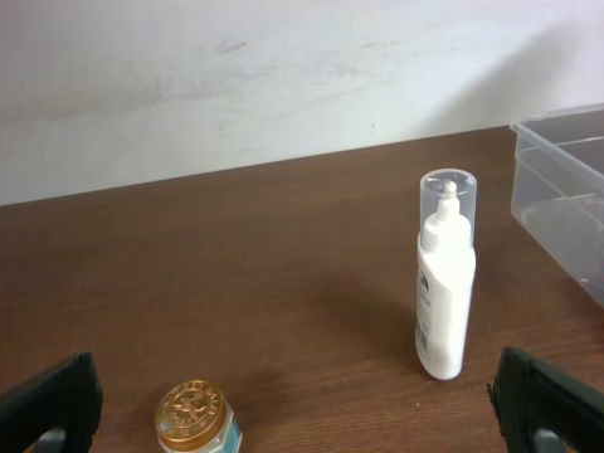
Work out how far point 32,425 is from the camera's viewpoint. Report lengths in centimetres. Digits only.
7.0
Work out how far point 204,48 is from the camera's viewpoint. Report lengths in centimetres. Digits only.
54.0
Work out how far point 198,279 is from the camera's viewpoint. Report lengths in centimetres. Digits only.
40.7
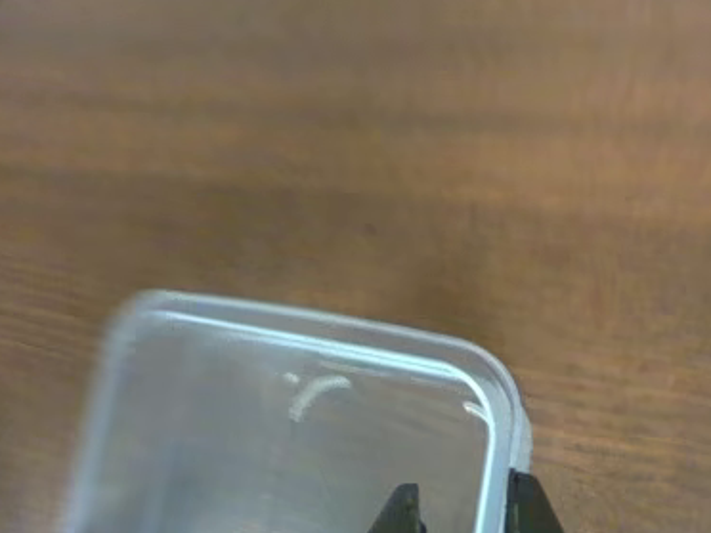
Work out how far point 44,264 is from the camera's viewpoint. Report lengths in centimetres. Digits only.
37.4
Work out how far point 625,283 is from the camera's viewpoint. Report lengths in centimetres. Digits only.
23.7
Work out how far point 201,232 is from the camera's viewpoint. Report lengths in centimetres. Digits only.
33.2
